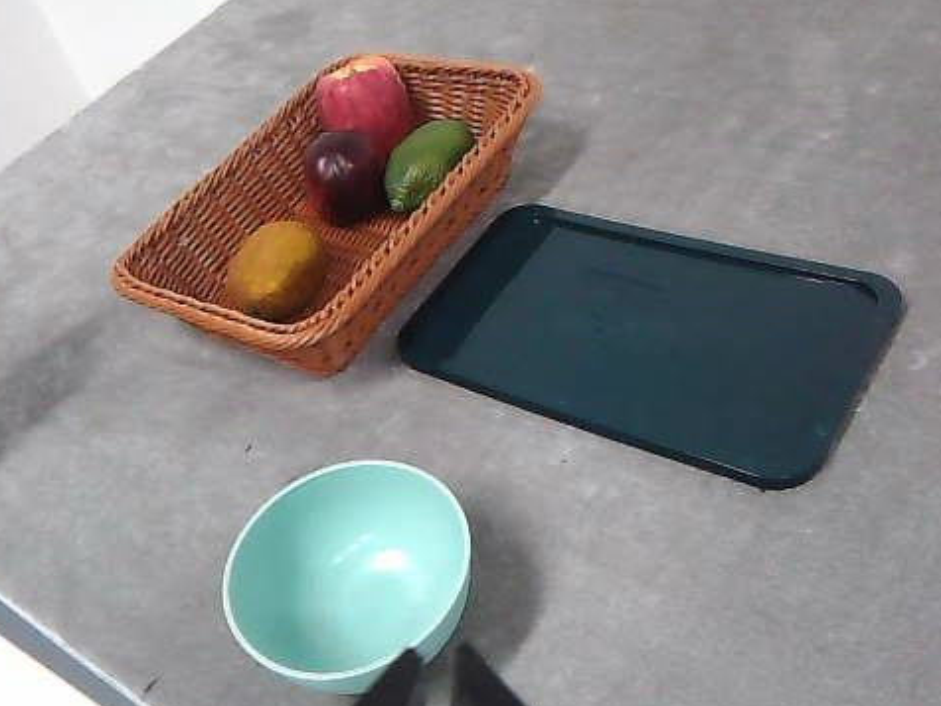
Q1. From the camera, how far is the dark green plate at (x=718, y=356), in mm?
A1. around 509 mm

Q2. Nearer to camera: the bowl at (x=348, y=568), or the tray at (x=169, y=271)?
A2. the bowl

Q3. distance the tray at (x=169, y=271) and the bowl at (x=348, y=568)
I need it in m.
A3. around 0.287 m

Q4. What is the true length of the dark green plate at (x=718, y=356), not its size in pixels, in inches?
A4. around 10.6 in

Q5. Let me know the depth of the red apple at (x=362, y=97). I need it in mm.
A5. around 645 mm

